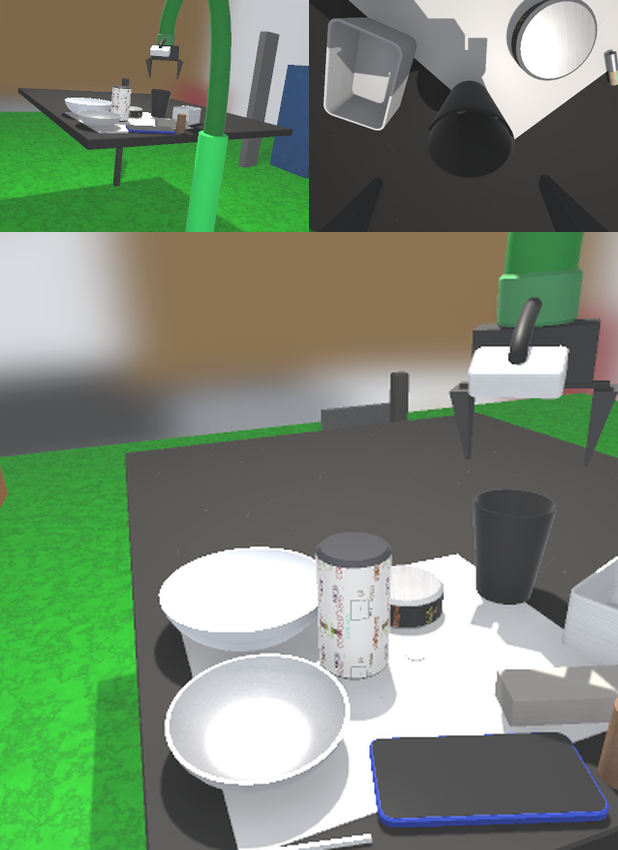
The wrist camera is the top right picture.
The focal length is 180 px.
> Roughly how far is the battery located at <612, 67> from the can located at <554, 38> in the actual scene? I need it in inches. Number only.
4.0
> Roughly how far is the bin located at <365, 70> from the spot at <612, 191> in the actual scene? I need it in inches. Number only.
19.1
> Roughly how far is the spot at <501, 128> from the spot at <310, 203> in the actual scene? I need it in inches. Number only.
18.1
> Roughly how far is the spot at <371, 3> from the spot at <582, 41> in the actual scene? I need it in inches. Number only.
9.5
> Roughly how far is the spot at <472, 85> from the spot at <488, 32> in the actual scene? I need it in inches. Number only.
2.6
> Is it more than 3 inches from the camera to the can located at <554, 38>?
Yep.
